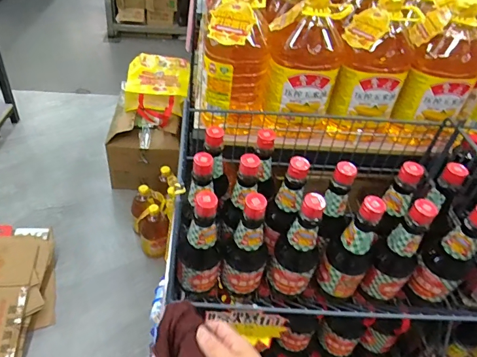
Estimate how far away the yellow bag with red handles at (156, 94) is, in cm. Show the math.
Edge pixels: (156, 54), (156, 125)
Real span ≈ 34.1 cm
Apparent span = 125 - 54 = 71 px
Focal length ≈ 390 px
Distance from the camera = focal length · real span / apparent span = 390 · 34.1 / 71 = 187.3 cm
